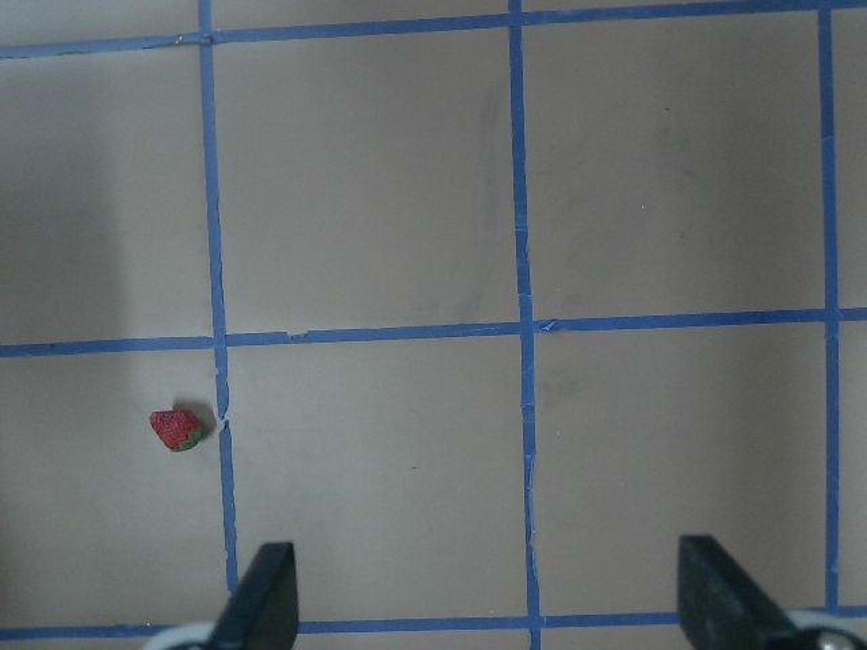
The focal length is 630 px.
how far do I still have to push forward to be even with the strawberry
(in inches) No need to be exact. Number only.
12
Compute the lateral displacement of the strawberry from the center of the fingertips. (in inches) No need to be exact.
left: 8
